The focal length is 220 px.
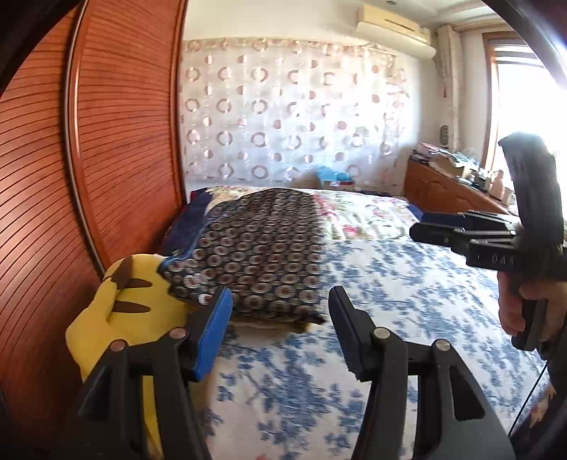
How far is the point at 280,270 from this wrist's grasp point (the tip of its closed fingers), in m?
0.096

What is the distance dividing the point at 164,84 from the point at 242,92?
1065 millimetres

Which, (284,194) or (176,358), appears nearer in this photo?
(176,358)

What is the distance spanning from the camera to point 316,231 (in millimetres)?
300

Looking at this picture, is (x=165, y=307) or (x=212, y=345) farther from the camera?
(x=165, y=307)

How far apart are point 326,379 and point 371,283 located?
0.170 meters

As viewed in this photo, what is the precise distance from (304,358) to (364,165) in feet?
6.959

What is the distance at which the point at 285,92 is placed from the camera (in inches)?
64.79

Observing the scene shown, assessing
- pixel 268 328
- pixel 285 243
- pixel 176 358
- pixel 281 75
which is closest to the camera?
pixel 176 358

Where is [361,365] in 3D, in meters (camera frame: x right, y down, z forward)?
(0.028, 0.047, 0.064)

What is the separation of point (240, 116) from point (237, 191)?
3.080 ft

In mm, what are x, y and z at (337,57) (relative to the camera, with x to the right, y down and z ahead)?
(510, -1631, 1460)

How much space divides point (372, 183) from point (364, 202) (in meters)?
0.911

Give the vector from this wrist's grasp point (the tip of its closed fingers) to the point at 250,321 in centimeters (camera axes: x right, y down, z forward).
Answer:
(-3.3, 5.8, 8.9)

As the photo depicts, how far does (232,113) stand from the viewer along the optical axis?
1.716m

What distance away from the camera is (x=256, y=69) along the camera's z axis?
4.982 ft

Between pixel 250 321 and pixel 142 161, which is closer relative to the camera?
pixel 250 321

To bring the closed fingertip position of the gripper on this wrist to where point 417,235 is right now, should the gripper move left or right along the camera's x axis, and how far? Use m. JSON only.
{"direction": "right", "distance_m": 0.120}

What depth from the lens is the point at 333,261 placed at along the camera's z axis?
352mm

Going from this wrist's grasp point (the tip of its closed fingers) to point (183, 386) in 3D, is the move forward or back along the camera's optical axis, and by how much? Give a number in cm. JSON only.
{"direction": "back", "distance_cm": 8.1}

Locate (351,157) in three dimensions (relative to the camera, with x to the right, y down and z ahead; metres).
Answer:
(0.681, -0.759, 1.963)

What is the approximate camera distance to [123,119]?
527mm

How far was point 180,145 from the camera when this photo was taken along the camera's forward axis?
1.026 m

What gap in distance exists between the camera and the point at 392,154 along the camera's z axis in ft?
6.301

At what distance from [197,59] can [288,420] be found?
2316 millimetres

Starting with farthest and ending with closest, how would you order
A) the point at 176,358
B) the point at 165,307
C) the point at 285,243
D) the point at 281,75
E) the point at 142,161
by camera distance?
the point at 281,75 > the point at 142,161 > the point at 165,307 > the point at 285,243 > the point at 176,358

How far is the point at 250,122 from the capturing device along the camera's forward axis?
177.0cm
